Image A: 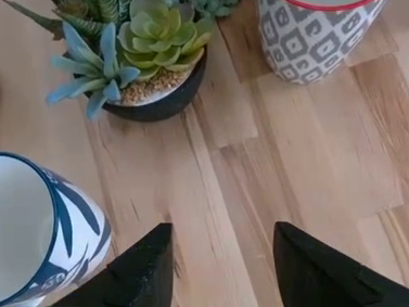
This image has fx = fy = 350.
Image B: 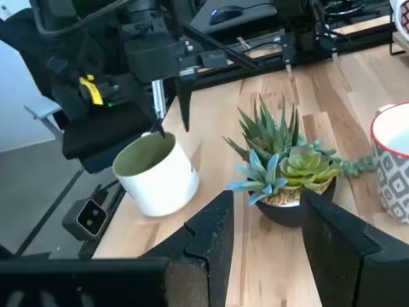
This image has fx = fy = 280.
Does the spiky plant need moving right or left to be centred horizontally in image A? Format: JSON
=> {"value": "right"}
